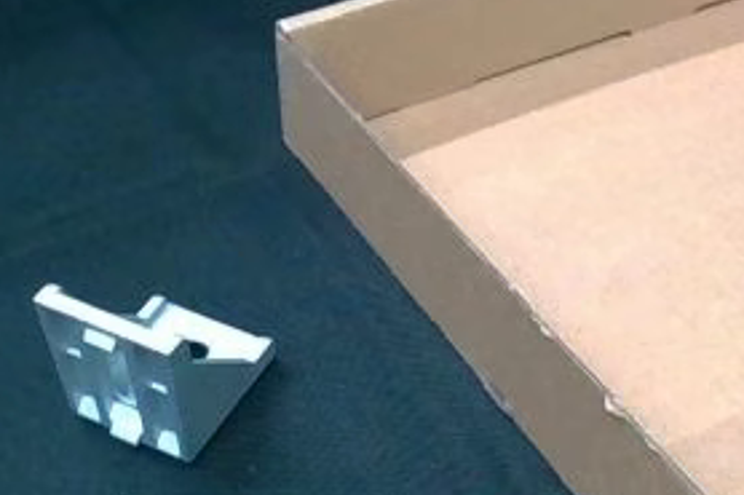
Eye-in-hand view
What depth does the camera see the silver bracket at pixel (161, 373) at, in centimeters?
It's 22.2 centimeters away.

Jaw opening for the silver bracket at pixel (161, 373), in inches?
1.8 inches

